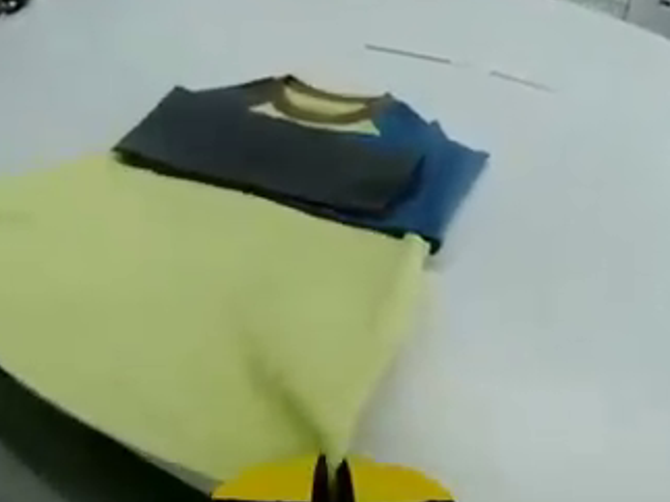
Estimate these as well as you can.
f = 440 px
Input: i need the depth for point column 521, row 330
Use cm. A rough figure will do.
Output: ~28 centimetres
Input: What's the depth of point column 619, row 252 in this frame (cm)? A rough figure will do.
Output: ~33 centimetres
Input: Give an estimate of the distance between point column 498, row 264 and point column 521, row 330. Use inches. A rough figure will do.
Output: ~2 inches
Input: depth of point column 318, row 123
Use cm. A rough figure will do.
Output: ~42 centimetres
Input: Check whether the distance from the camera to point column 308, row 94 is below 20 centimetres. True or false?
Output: false
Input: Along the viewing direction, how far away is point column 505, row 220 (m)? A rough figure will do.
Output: ~0.35 metres
